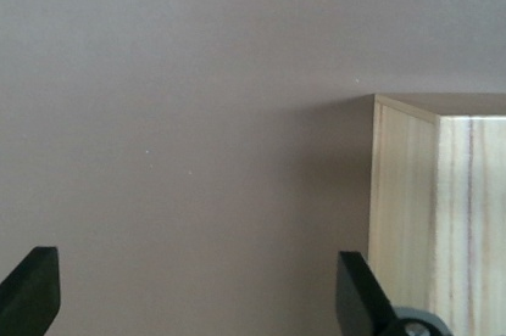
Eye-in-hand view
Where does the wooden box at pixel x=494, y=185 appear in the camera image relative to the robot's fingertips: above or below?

Above

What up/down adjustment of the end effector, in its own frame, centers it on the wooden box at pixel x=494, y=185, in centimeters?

3.9 centimeters down

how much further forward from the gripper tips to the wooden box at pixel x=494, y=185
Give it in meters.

About 0.263 meters

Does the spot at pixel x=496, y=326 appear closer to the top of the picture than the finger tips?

No

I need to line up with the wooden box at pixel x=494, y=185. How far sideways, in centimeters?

25.4 centimeters to the right

